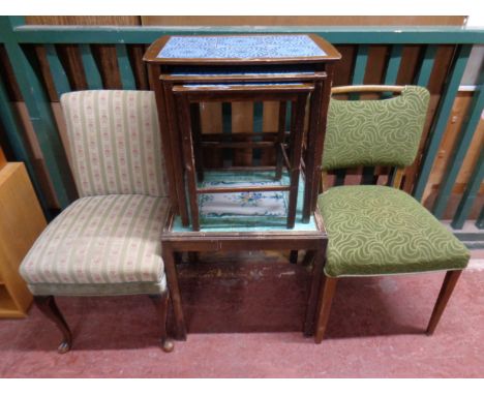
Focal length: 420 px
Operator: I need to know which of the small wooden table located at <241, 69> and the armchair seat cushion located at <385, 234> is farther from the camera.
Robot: the armchair seat cushion
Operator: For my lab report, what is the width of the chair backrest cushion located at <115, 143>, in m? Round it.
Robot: 0.4 metres
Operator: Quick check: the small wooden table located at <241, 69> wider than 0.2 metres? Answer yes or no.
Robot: yes
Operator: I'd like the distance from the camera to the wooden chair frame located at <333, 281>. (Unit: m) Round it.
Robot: 1.3 metres
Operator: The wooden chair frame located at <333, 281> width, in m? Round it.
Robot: 0.5 metres
